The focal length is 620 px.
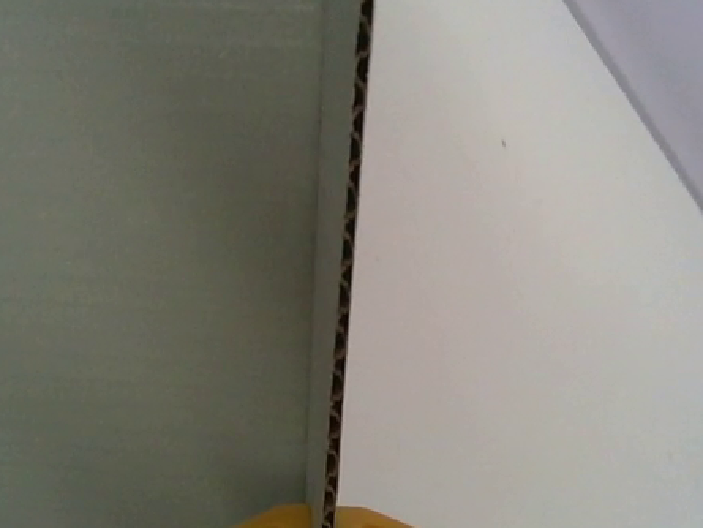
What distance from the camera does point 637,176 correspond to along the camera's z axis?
37.6 cm

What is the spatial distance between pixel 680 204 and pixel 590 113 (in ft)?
0.30

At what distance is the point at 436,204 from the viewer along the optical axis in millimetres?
283

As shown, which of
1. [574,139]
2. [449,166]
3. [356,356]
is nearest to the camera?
[356,356]

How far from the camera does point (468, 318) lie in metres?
0.28

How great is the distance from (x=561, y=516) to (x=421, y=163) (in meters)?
0.18

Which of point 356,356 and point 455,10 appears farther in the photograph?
point 455,10

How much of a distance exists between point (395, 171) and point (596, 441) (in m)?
0.17

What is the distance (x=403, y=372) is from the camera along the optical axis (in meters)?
0.25

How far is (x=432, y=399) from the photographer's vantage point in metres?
0.26

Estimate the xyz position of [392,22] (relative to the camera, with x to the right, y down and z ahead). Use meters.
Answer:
(0.019, -0.110, 0.292)

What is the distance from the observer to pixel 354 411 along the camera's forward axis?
9.26 inches

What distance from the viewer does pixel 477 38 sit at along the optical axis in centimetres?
32.3

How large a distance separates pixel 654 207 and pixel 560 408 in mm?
154

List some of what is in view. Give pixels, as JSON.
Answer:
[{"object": "grey sheet", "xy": [71, 247]}]

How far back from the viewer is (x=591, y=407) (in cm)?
31.0

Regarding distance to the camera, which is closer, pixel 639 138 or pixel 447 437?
pixel 447 437

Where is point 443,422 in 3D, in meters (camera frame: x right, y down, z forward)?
(0.039, 0.067, 0.258)
